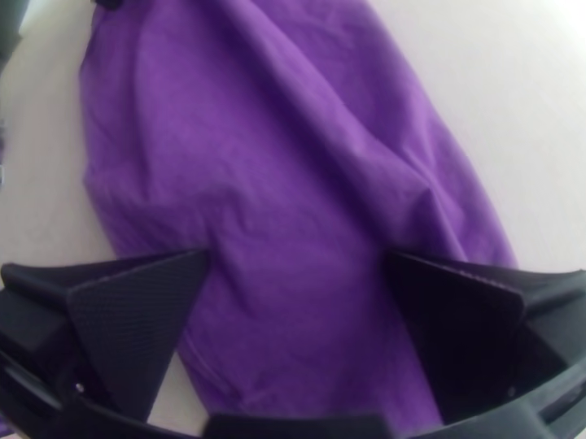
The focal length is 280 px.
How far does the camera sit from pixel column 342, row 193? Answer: 9.8cm
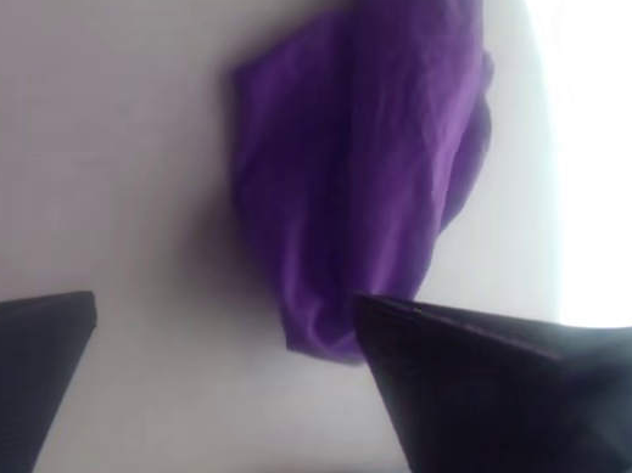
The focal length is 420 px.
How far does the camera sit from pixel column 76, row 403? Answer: 16.0cm
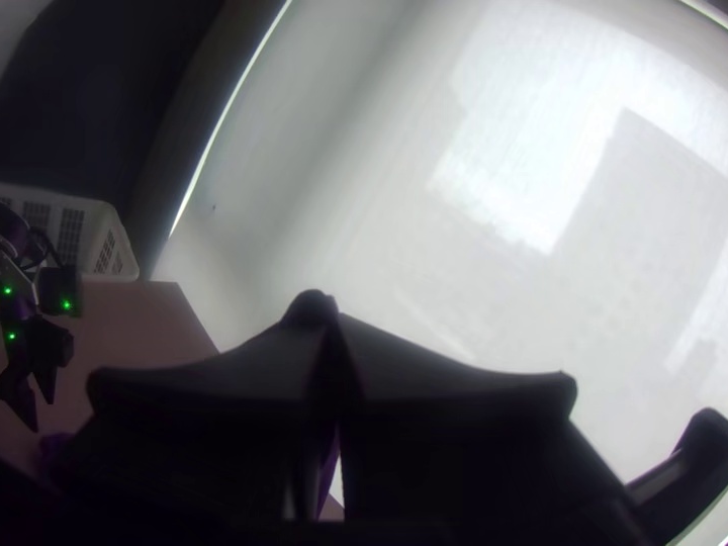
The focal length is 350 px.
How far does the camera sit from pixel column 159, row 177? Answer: 123.1cm
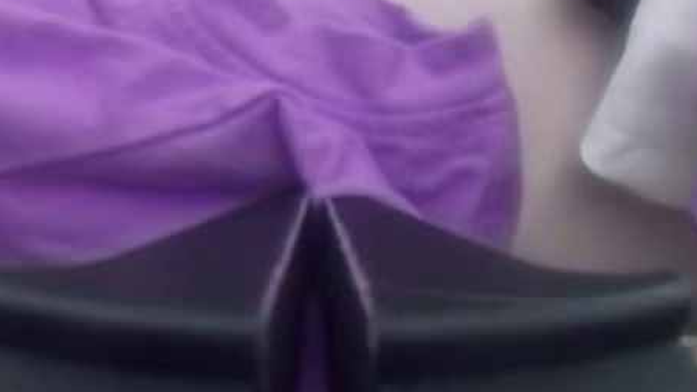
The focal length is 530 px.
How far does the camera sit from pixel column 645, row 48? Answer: 11.5cm
